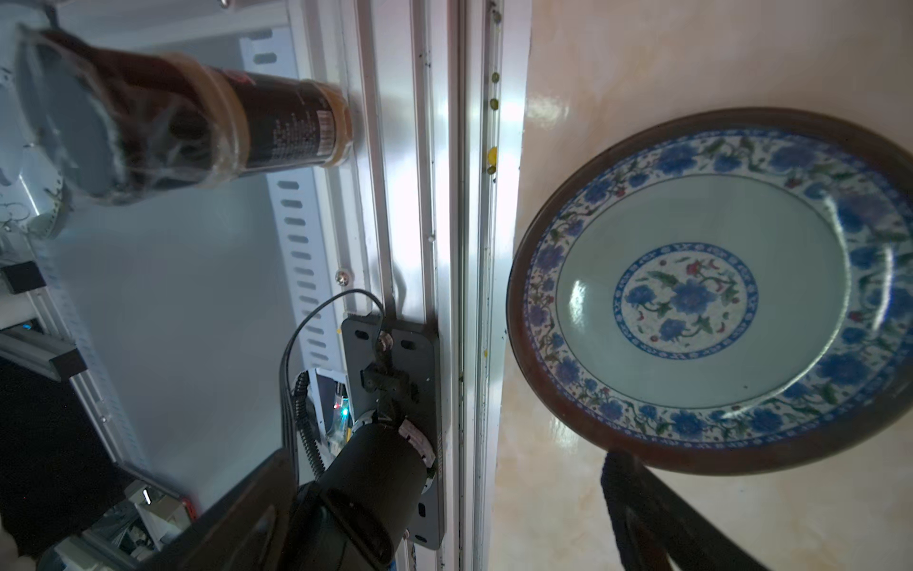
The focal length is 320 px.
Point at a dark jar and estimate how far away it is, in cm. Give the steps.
Position in the image: (198, 124)
Edge pixels: (161, 192), (190, 57)
Span in pixels = √((190 − 161)² + (192 − 57)²) = 138 px
Real span ≈ 4.1 cm
Distance from the camera = focal length × real span ÷ span in pixels = 320 × 4.1 ÷ 138 = 9.5 cm
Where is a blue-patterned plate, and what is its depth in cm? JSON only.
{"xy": [702, 291], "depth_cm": 13.9}
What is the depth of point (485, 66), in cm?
14.5
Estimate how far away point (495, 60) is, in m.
0.14
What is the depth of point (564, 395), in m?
0.17
